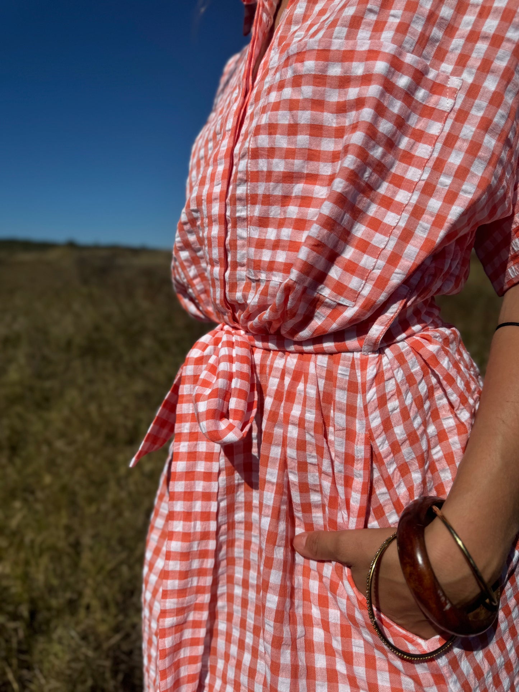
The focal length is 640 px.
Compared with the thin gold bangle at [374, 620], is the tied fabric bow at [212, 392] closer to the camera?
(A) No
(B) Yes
A

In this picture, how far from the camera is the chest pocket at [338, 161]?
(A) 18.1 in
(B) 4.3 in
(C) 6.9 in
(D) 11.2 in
A

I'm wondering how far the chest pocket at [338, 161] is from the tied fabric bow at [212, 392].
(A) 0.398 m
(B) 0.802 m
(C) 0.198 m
C

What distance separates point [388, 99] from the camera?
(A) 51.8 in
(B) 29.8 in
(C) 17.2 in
C

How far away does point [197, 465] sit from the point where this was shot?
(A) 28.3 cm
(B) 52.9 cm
B

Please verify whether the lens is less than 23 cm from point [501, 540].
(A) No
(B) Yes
A

